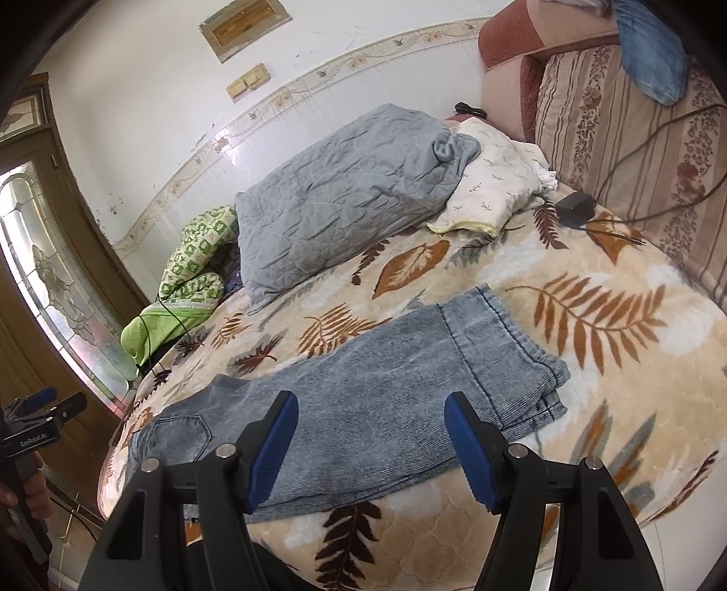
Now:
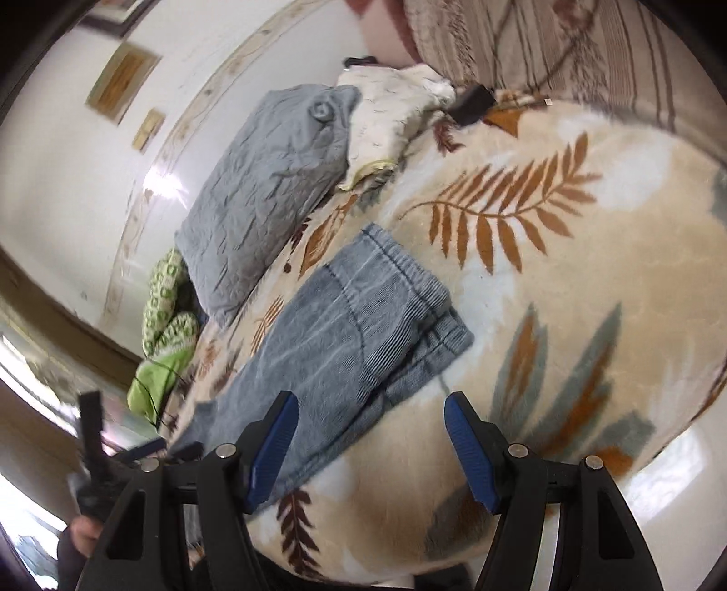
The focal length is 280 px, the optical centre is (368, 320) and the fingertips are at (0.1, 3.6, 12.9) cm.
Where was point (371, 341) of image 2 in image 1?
[495, 392]
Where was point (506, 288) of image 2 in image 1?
[591, 383]
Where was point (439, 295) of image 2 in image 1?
[565, 377]
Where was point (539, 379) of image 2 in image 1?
[601, 450]
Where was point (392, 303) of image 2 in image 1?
[508, 366]
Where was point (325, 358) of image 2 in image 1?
[438, 393]
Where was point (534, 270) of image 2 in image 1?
[611, 376]
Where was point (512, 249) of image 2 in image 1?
[599, 356]
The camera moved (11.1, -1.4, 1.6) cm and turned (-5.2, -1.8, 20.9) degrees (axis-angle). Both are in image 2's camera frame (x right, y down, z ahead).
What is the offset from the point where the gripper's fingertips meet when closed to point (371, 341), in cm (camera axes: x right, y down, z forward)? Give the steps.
Same point in image 1: (495, 392)
Lens distortion: too large to triangulate
Estimated depth: about 17.2 cm
Right of the camera = (x - centre x) * depth / focal length = (371 - 368) * 17.2 / 280 = 0.2 cm
Down from the camera = (y - centre y) * depth / focal length = (341 - 320) * 17.2 / 280 = 1.3 cm
Offset = (right, down, depth) - fingertips = (0.2, 1.3, 17.2) - (0.1, 3.6, 12.9) = (0.1, -2.3, 4.3) cm
If I closed now, would that point be between the fingertips? no
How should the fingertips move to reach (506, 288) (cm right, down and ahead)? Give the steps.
Same point in image 1: (591, 383)
Lens distortion: too large to triangulate
Estimated depth: about 15.2 cm
Right of the camera: about 8.2 cm
Down from the camera: about -1.9 cm
Offset = (right, down, depth) - fingertips = (8.2, -1.9, 15.2) - (0.1, 3.6, 12.9) = (8.1, -5.5, 2.3) cm
If I closed now, would that point be between the fingertips? no
